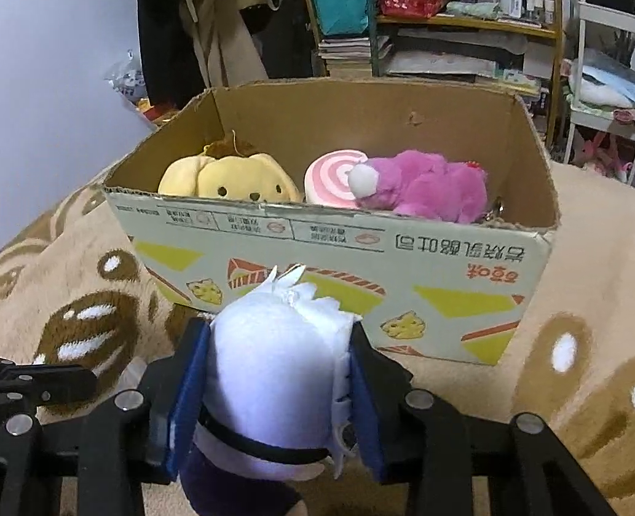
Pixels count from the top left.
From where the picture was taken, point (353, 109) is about 0.265m away.
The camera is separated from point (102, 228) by 0.352m.
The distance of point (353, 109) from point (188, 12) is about 0.915m.
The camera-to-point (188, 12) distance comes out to 0.862m.
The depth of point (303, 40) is 1.044m.
